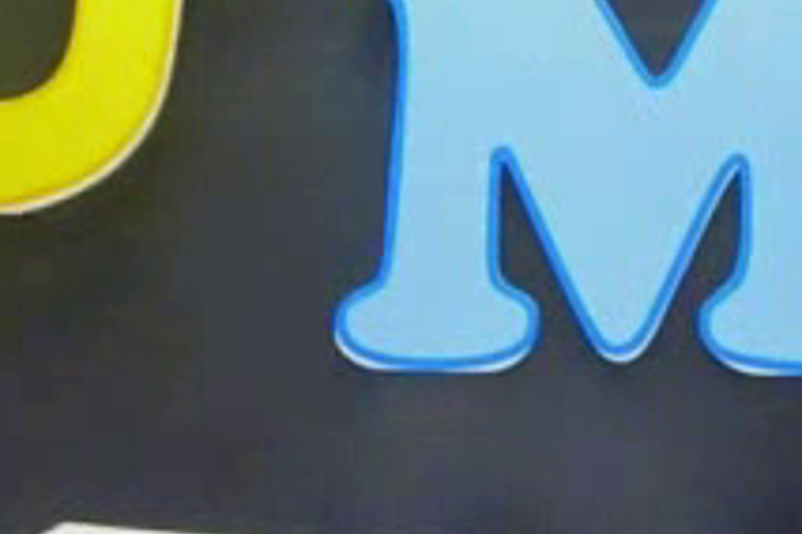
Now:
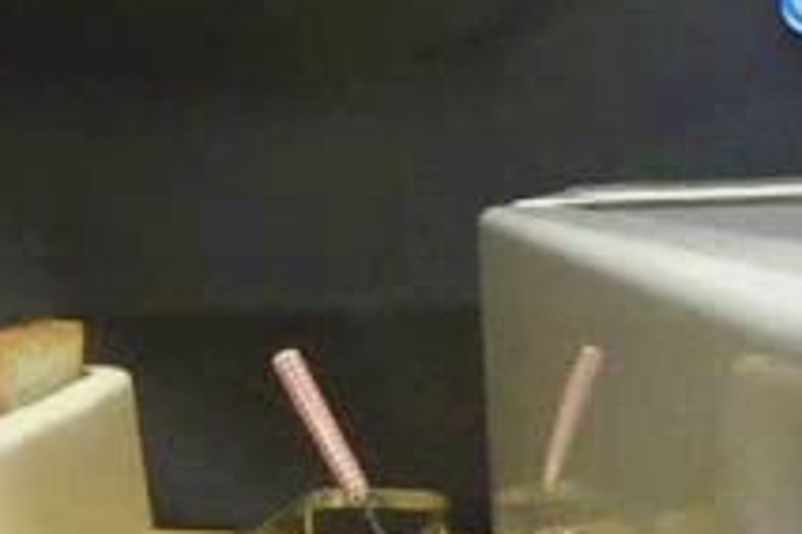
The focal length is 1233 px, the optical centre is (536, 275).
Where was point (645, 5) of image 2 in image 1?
[196, 307]
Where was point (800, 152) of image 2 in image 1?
[334, 503]
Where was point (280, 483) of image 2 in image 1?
out of view
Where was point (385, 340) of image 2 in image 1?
out of view
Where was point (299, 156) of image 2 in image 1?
out of view
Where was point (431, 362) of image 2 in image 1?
out of view
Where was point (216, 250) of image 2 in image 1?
out of view
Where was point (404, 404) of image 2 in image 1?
out of view
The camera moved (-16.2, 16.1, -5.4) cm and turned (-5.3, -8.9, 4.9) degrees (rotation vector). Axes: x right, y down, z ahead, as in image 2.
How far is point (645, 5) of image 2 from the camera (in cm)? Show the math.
In image 1: (196, 307)
Lens distortion: too large to triangulate
Depth by eye ≈ 75.1 cm
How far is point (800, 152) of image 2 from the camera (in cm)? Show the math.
In image 1: (334, 503)
Lens distortion: too large to triangulate
Depth by eye ≈ 73.7 cm
